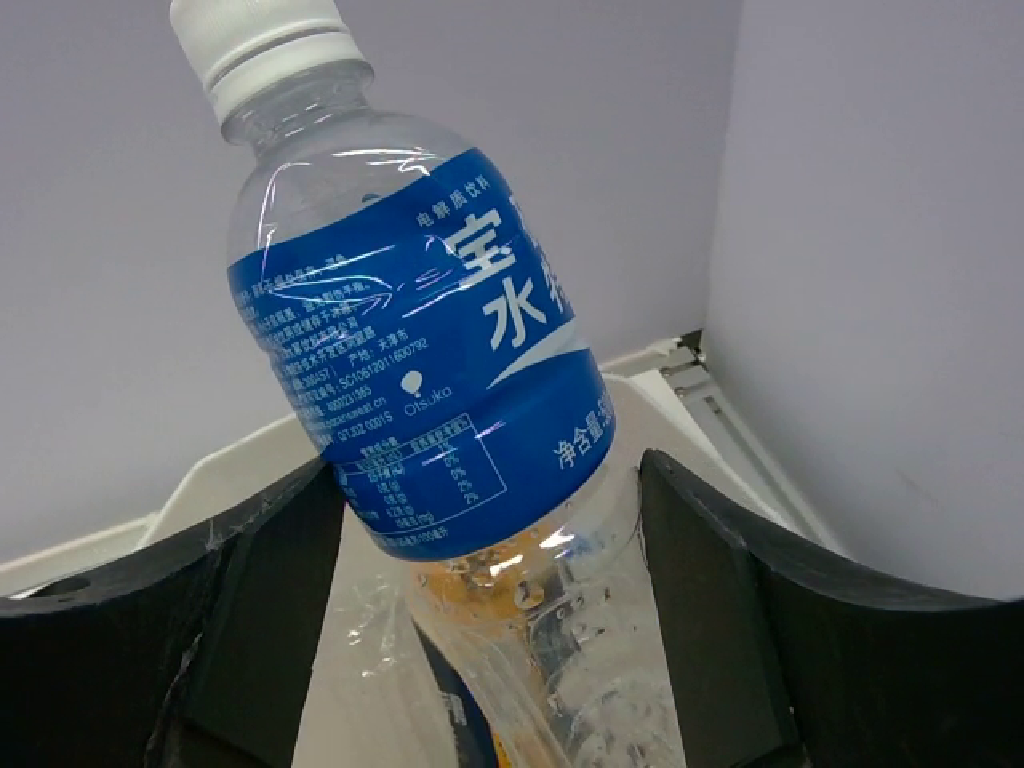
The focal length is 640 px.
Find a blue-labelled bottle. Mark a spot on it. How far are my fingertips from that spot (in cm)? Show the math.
Where the fingertips would meet: at (493, 470), depth ~ 14.9 cm
Blue-labelled bottle: at (400, 296), depth ~ 11.9 cm
Ahead = object depth - fingertip depth = 11.9 - 14.9 = -3.0 cm
Right of the fingertips ~ -1.6 cm
Down from the fingertips ~ -3.6 cm
Distance = sqrt(ahead**2 + right**2 + down**2) = sqrt((-3.0)**2 + (-1.6)**2 + (-3.6)**2) = 5.0 cm
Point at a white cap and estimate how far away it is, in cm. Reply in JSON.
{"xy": [244, 47], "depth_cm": 11.8}
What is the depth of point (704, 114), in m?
0.476
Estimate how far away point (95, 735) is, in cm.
6.4
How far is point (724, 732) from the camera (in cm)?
9.2
